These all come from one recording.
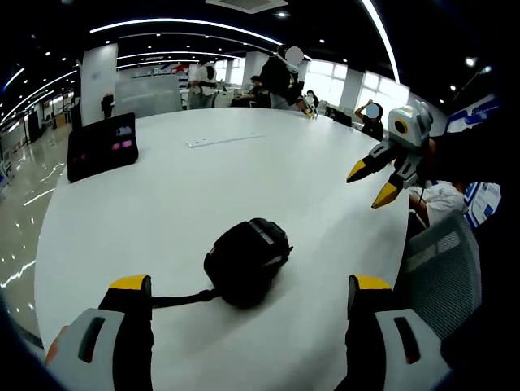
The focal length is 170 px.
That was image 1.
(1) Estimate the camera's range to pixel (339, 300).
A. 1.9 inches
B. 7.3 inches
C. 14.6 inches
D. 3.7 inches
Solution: B
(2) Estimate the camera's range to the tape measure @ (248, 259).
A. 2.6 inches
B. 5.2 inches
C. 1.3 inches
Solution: B
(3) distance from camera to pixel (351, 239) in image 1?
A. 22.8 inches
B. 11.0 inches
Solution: B
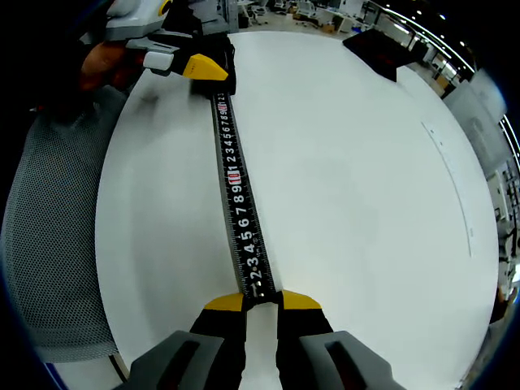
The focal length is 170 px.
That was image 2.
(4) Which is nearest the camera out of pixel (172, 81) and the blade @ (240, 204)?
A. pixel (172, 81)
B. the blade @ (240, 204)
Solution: B
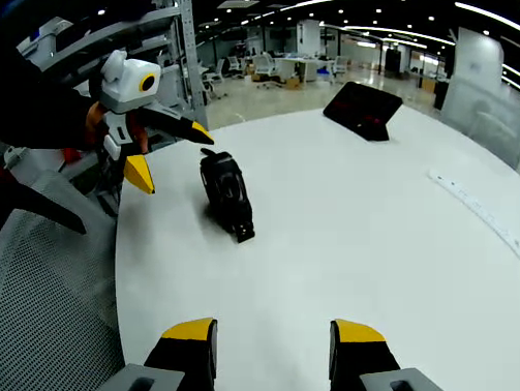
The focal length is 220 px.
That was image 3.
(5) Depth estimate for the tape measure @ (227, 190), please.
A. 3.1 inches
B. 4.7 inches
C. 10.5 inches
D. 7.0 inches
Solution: C
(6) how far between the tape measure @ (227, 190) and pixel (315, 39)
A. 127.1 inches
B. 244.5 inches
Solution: B
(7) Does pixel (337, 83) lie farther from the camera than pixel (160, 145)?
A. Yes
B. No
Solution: A
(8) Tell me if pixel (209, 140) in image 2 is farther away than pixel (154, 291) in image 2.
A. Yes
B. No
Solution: A
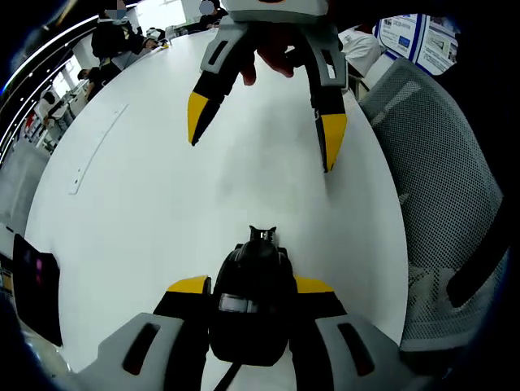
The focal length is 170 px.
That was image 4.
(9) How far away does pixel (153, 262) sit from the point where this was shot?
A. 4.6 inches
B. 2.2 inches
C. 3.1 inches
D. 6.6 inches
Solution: D
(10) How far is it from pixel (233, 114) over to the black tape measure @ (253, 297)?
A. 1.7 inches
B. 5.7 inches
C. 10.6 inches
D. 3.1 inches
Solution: C
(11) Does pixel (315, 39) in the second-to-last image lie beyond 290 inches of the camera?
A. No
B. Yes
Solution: A
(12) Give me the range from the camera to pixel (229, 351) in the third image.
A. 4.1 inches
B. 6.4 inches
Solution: B
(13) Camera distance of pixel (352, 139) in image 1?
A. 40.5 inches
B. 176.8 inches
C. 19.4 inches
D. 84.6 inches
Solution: A
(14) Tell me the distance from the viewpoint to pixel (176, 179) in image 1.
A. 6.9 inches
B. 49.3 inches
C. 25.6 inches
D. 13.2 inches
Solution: D
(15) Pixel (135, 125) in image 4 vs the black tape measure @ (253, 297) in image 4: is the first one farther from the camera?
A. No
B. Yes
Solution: B
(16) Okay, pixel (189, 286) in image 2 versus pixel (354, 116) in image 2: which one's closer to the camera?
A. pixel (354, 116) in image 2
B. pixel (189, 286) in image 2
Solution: B
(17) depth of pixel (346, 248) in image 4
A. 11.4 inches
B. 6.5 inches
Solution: B
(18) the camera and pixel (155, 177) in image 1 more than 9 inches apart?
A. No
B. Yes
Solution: B
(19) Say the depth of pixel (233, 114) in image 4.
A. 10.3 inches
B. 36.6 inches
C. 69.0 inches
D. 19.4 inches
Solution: A
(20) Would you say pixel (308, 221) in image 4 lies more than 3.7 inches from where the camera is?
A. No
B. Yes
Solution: B
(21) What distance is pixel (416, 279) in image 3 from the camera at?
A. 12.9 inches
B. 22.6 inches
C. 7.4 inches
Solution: C
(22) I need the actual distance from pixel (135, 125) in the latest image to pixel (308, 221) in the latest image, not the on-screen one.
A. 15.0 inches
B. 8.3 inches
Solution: A
